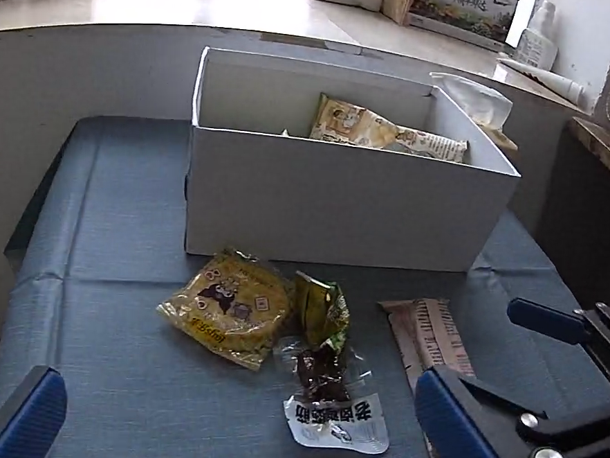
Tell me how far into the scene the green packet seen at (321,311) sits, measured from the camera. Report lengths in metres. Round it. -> Looks like 0.28 m.
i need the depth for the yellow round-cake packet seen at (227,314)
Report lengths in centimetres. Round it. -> Close to 30 cm.
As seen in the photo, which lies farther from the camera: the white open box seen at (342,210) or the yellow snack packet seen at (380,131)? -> The yellow snack packet is further.
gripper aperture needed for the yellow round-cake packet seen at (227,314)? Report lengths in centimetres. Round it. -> About 8 cm, judging by the image.
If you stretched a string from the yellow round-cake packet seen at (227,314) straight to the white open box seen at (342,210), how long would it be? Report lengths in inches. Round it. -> Around 5 in.
